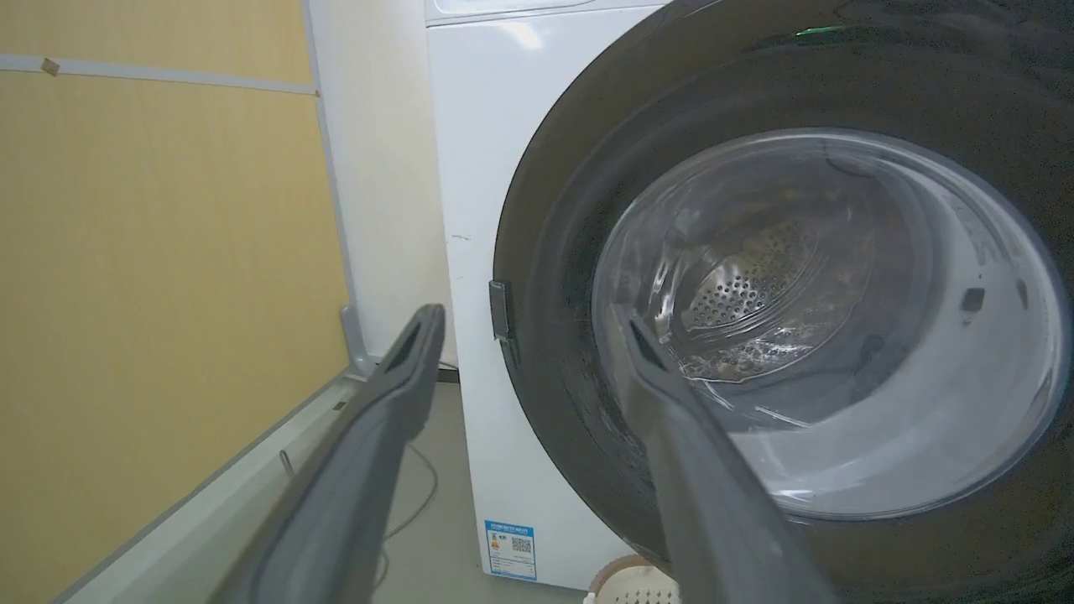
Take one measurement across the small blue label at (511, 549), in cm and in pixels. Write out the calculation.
Actual span ~ 6.9 cm
Endpoints: (487, 551), (534, 549)
Span in pixels = sqrt((534 - 487)**2 + (551 - 549)**2) = 47 px
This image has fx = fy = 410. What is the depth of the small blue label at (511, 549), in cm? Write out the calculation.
Depth = focal length * actual span / span in pixels = 410 * 6.9 / 47 = 60.2 cm
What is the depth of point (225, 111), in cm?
75.2
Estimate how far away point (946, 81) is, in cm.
26.6
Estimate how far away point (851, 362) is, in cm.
41.4
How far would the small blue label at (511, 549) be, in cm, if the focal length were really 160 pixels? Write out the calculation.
Depth = focal length * actual span / span in pixels = 160 * 6.9 / 47 = 23.5 cm
